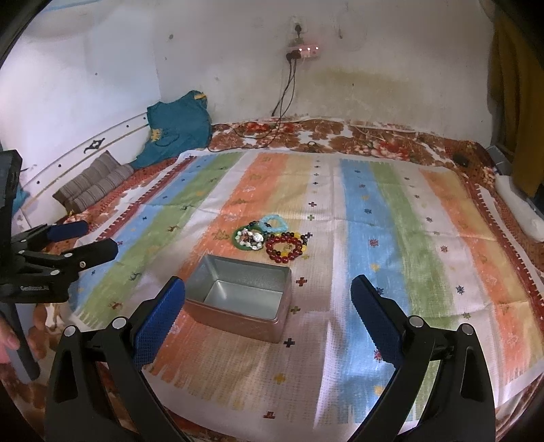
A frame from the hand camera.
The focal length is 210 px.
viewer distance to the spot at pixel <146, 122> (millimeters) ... 1045
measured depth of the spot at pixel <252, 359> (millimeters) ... 237
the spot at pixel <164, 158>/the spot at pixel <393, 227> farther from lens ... spot at pixel <164, 158>
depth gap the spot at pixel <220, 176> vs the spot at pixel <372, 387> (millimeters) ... 493
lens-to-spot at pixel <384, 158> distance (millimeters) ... 739
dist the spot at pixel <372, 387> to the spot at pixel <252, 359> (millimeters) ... 169
